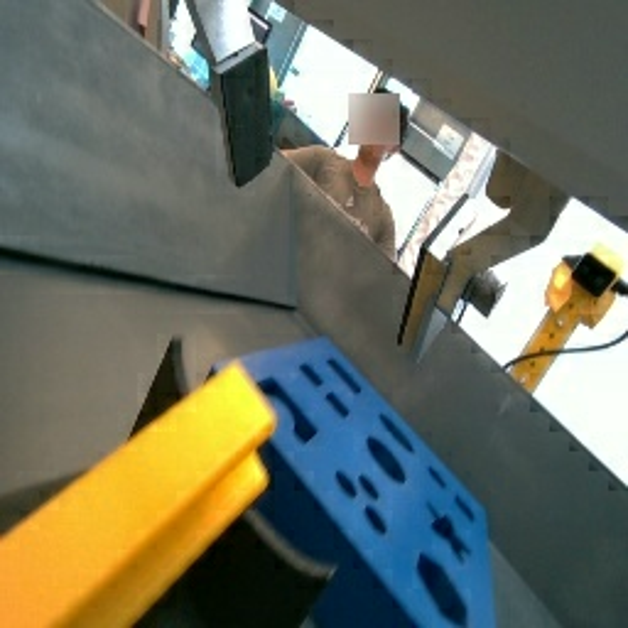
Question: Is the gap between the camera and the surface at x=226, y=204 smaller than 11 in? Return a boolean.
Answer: False

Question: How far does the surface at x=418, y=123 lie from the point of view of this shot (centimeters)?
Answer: 390.6 cm

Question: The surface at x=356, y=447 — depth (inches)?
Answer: 12.4 in

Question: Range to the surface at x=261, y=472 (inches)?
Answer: 7.1 in

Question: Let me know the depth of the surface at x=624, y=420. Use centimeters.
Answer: 251.1 cm

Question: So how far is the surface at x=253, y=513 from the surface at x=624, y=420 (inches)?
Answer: 125.6 in

